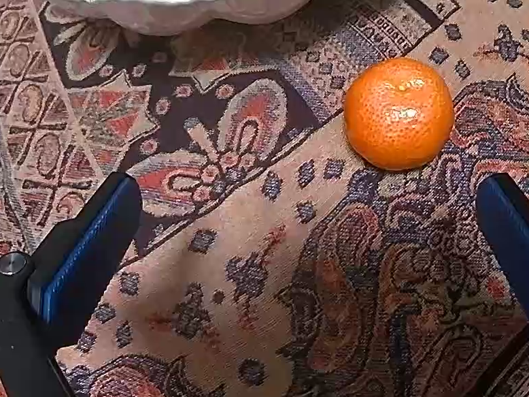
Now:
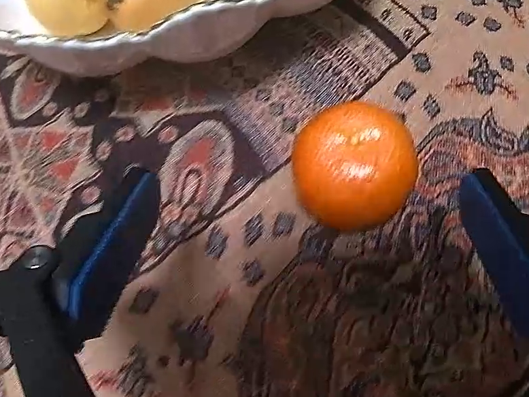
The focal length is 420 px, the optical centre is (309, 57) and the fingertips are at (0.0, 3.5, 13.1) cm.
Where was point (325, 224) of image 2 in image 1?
[372, 167]
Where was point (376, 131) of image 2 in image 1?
[420, 80]
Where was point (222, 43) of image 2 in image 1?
[284, 5]
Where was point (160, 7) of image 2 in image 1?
out of view
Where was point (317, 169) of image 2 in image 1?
[368, 114]
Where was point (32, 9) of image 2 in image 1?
out of view
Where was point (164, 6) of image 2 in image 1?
out of view
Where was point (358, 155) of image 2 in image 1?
[405, 101]
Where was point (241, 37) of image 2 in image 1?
[299, 1]
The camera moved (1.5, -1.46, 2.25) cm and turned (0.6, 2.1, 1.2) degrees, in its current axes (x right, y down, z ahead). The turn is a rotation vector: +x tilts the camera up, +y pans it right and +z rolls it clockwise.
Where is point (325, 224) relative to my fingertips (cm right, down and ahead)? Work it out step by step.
Match in image 1: (372, 167)
Lens distortion: too large to triangulate
Depth ≈ 13.9 cm
Right of the camera ≈ 0.6 cm
Down from the camera ≈ 5.8 cm
Offset = (right, down, depth) - fingertips = (0.6, 5.8, 13.9) - (0.0, 3.5, 13.1) = (0.6, 2.3, 0.8) cm
Between the fingers? no
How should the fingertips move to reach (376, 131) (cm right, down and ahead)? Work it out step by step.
Match in image 1: (420, 80)
Lens distortion: small
Without the rotation = (420, 80) rotated by (-0.6, -2.1, -1.2) degrees = (404, 82)
Parallax in y = 82 - 131 = -49 px
Pixels from centre = 82 - 57 = 25 px
Depth = (focal length * move down - pixels from centre * move ahead) / parallax = (420 * (-1.46) - 25 * 2.25) / (-49) = (-613.2 - 56.25) / (-49) = -669.45 / (-49) = 13.7 cm
Right of the camera = (x - centre x) * depth / focal length = (376 - 309) * 13.7 / 420 = 2.2 cm
Down from the camera = (y - centre y) * depth / focal length = (131 - 57) * 13.7 / 420 = 2.4 cm
Offset = (right, down, depth) - fingertips = (2.2, 2.4, 13.7) - (0.0, 3.5, 13.1) = (2.2, -1.1, 0.6) cm
Between the fingers? maybe
